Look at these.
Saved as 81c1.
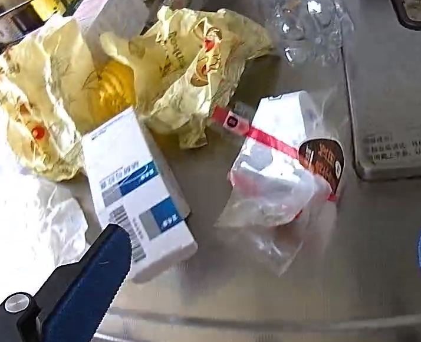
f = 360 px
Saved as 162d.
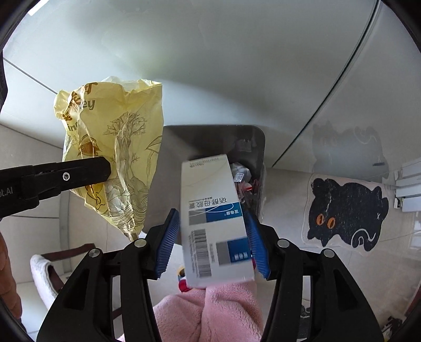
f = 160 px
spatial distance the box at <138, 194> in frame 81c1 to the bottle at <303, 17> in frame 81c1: 153 mm
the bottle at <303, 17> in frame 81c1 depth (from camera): 218 mm
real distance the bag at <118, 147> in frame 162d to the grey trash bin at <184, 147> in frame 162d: 244 mm
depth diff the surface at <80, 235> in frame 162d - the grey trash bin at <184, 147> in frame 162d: 407 mm
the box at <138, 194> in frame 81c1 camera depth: 196 mm
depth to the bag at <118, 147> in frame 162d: 97 mm
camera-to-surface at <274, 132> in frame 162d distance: 247 mm
